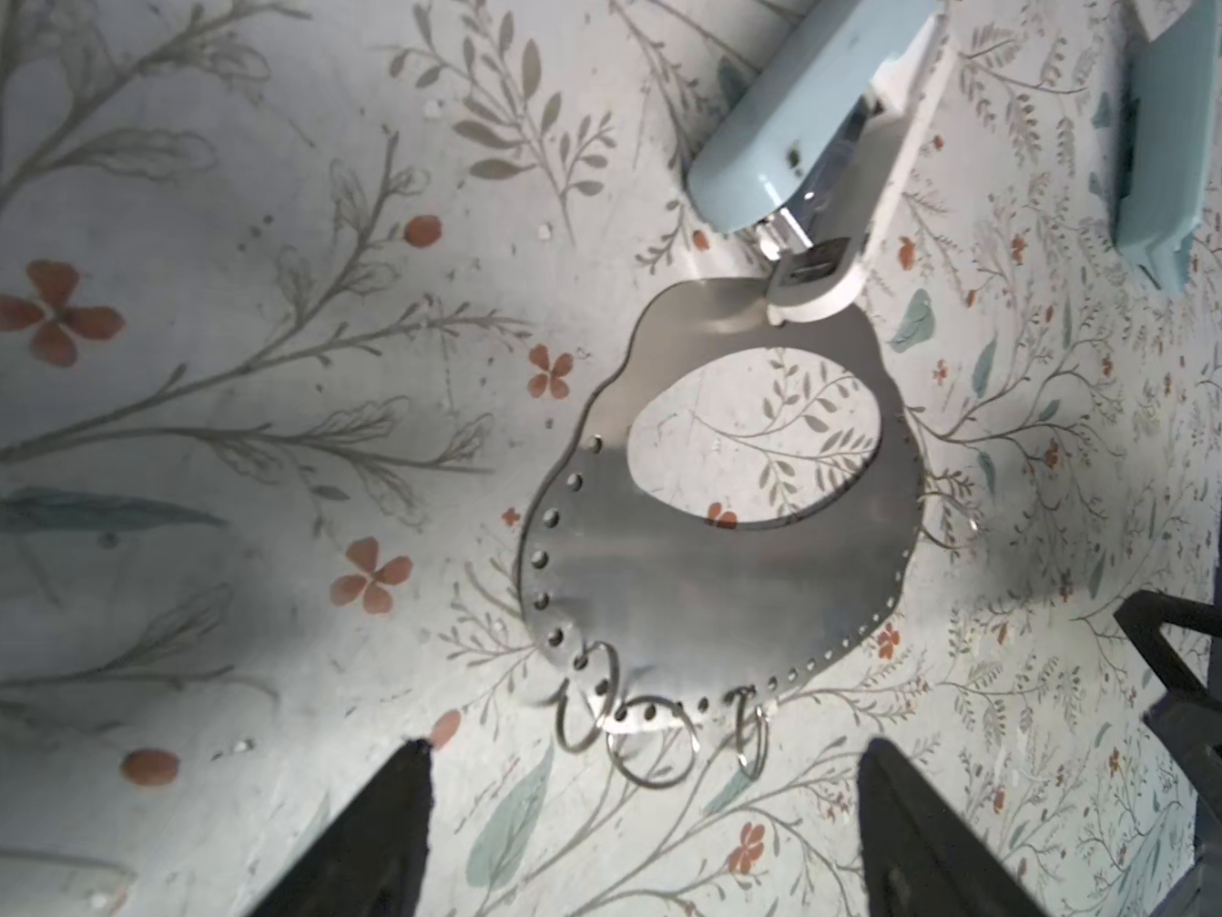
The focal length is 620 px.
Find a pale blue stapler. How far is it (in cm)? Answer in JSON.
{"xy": [802, 166], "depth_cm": 15.0}
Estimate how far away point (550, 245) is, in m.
0.141
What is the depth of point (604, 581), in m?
0.155
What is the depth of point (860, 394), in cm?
21.8
